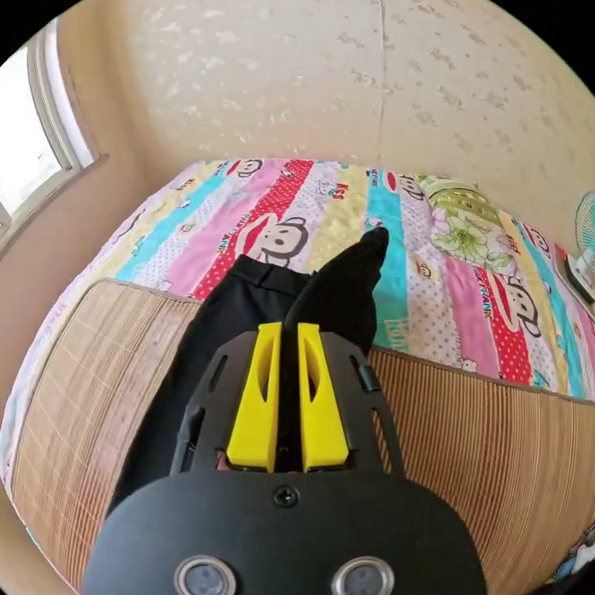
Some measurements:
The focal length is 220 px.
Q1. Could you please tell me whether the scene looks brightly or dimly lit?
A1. Brightly lit

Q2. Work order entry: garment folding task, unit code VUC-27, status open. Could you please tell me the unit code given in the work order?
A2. VUC-27

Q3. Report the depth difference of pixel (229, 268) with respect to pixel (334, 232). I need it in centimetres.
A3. -7.4

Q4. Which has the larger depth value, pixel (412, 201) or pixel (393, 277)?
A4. pixel (412, 201)

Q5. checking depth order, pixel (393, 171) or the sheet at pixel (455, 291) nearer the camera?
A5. sheet at pixel (455, 291)

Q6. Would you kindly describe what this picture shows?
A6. A black gripper with yellow fingers is holding a pair of black pants over a bed with a brown striped mat and a colourful cartoon-patterned sheet, beside a window.

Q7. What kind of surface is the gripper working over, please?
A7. It is working over a bed covered with a woven-looking mat and a colourful patterned sheet.

